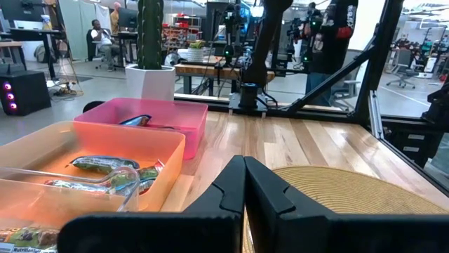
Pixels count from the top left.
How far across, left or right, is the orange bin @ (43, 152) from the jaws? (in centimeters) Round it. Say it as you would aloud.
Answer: left thirty-four centimetres
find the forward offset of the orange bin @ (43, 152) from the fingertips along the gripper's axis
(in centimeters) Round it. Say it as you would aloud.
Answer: twenty-six centimetres
